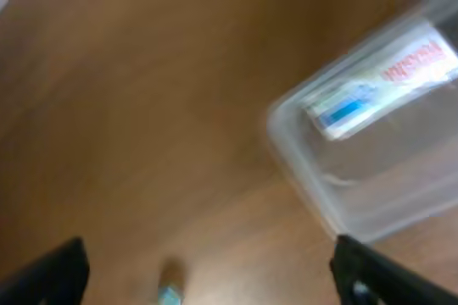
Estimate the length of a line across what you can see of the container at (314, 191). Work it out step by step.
Physical size ≈ 20.0 cm
Edges: (361, 43), (454, 205)
Apparent size = √((454 - 361)² + (205 - 43)²) = 187 px
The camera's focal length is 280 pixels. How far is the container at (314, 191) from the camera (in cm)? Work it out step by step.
Distance from the camera = focal length × physical size / apparent size = 280 × 20.0 / 187 = 29.9 cm
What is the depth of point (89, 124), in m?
0.41
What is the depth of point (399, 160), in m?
0.30
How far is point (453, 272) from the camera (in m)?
0.30
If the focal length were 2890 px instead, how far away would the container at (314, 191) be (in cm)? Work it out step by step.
Distance from the camera = focal length × physical size / apparent size = 2890 × 20.0 / 187 = 309.1 cm
